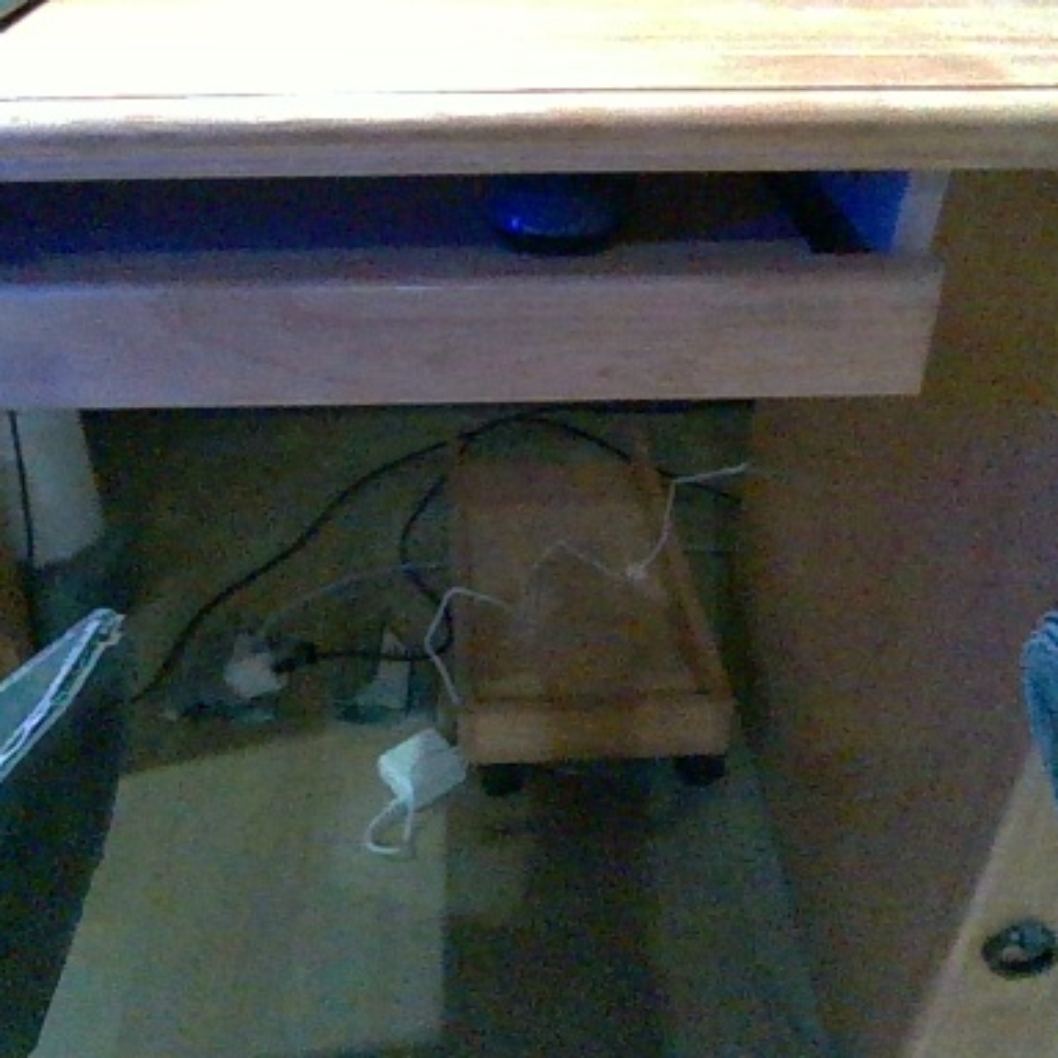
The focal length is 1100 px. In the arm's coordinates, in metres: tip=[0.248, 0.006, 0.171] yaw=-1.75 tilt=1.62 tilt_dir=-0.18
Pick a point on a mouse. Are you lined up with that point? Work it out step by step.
Mouse: pixel (560, 219)
Going straight down, the gripper lands at: (564, 836)
Gap right in the image ≈ 0.016 m
Gap up in the image ≈ 0.270 m
Image right, in the arm's axes = (cos(yaw), sin(yaw)) = (cos(-1.75), sin(-1.75)) = (-0.178, -0.984)
Image up, in the arm's axes = (-sin(yaw), cos(yaw)) = (0.984, -0.178)
Move = gap right × image right + gap up × image up = 0.016 × (-0.178, -0.984) + 0.270 × (0.984, -0.178) = (0.263, -0.064) m
New position = tip + move = (0.248, 0.006) + (0.263, -0.064) = (0.511, -0.058) m
Distance to move = √(0.263² + (-0.064)²) = 0.271 m
Lined up (within 0.02 m)? 0.271 ≥ 0.02, so no
